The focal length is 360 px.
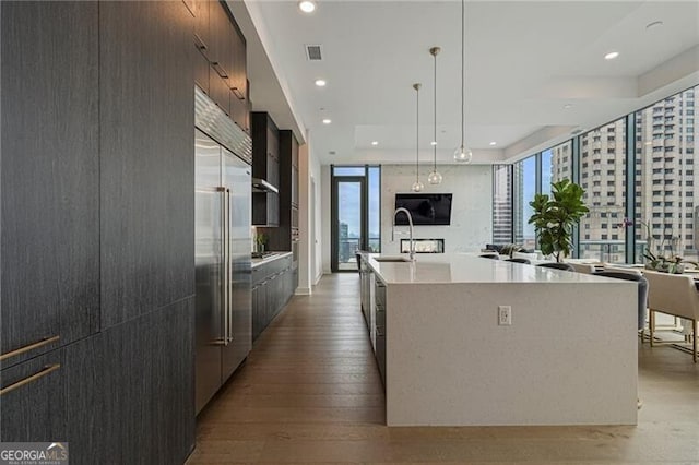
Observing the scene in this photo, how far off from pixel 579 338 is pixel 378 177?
8714 mm

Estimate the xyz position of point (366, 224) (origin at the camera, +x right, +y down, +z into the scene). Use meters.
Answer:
(0.50, -0.24, 10.50)

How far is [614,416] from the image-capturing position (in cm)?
220

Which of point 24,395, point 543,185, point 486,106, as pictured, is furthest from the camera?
point 543,185

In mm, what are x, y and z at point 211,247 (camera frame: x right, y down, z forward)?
(-905, 97, 2348)

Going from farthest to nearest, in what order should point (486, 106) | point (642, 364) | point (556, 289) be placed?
point (486, 106)
point (642, 364)
point (556, 289)

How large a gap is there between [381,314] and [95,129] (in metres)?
2.02

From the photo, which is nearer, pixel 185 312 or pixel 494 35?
pixel 185 312

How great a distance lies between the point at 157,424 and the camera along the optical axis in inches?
62.1

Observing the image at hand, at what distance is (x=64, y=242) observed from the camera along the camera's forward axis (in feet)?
3.51

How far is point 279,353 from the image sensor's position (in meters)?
3.58

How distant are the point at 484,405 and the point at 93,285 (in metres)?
2.16

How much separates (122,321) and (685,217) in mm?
6657

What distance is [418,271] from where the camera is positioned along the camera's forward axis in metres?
2.88

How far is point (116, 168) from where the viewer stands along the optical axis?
4.21ft

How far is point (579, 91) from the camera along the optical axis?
17.3 feet

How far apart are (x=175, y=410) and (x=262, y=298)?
2393mm

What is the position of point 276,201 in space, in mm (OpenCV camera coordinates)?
(-1223, -524, 6035)

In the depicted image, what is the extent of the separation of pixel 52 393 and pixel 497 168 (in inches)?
444

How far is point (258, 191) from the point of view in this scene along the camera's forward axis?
5375 millimetres

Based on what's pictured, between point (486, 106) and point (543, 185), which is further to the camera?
point (543, 185)

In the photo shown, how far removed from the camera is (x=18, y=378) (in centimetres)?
93

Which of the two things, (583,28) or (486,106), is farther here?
(486,106)
